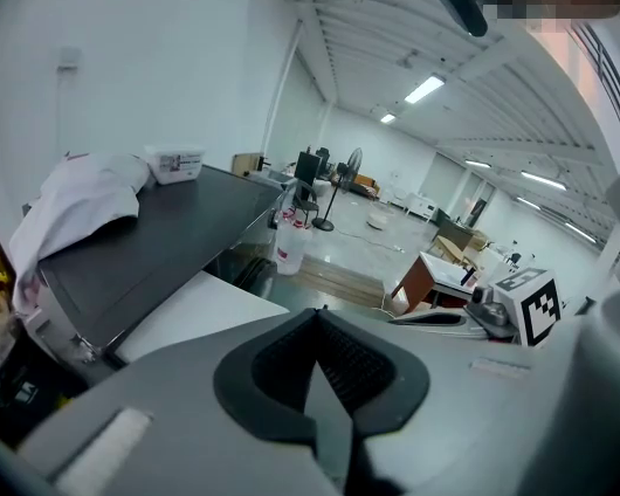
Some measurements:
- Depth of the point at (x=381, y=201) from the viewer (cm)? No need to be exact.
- 565cm
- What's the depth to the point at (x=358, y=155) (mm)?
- 2402mm
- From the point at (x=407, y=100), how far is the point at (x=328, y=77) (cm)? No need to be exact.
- 197cm
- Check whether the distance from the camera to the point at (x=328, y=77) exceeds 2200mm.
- Yes
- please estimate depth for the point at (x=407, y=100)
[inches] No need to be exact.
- 84in
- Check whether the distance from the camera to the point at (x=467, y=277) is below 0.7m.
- No
